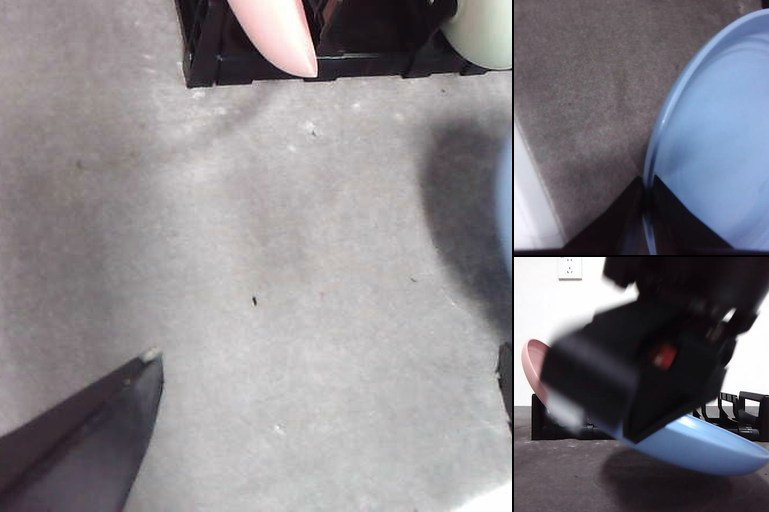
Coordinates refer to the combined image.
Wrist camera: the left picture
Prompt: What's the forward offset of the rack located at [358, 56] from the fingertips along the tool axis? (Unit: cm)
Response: 27.8 cm

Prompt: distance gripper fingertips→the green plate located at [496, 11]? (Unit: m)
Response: 0.247 m

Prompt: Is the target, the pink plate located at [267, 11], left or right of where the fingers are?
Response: left

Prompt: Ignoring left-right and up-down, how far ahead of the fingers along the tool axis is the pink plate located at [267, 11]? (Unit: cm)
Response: 15.4 cm

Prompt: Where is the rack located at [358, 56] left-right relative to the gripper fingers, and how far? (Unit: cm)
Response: right by 1.7 cm

